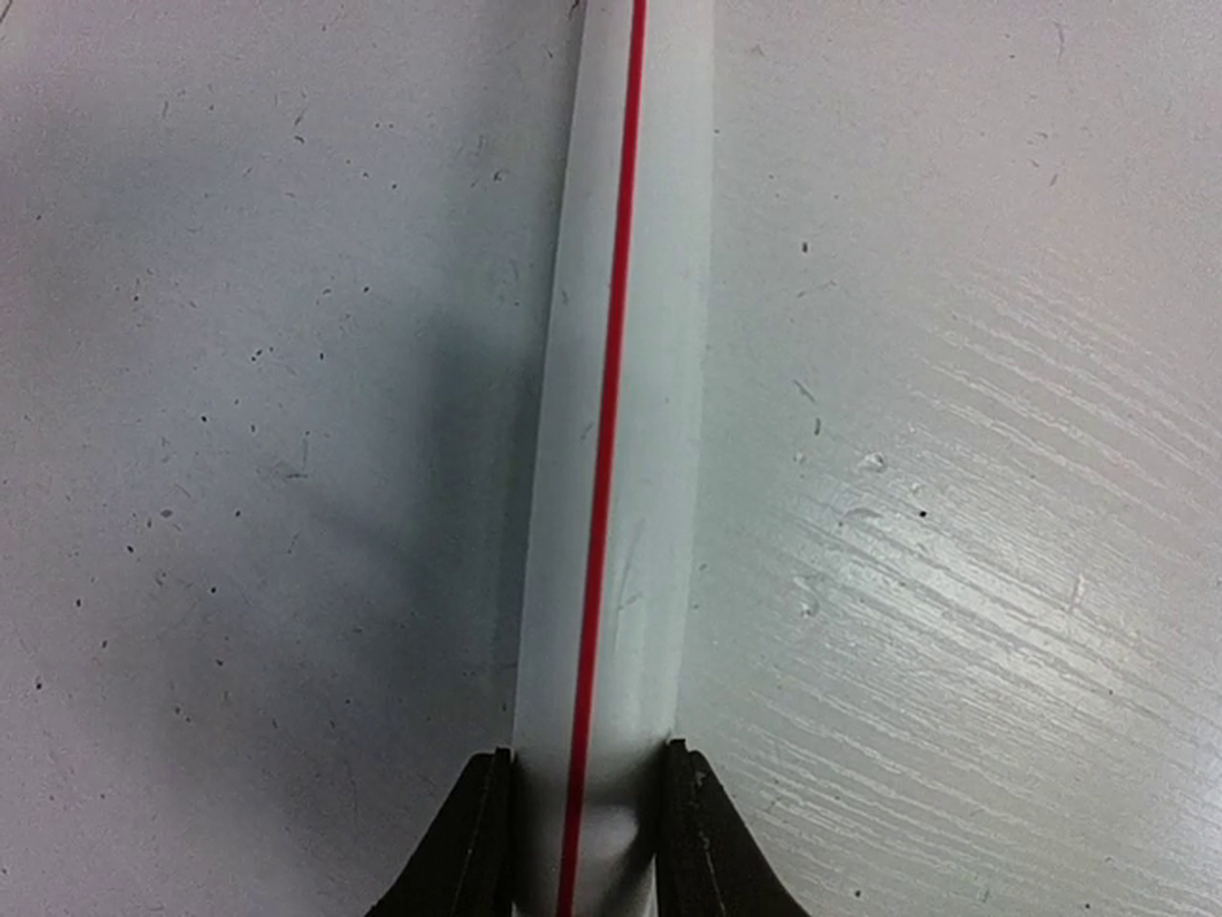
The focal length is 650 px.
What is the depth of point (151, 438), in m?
0.136
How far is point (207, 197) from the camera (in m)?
0.142
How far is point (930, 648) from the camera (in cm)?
9.9
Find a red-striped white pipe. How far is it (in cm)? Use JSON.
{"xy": [608, 562], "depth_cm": 10.5}
